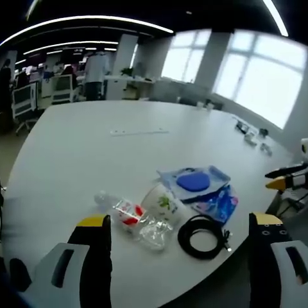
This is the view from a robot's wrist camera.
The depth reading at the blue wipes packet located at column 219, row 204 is 31 cm.
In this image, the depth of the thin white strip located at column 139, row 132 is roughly 63 cm.
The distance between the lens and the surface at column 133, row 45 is 432 cm.
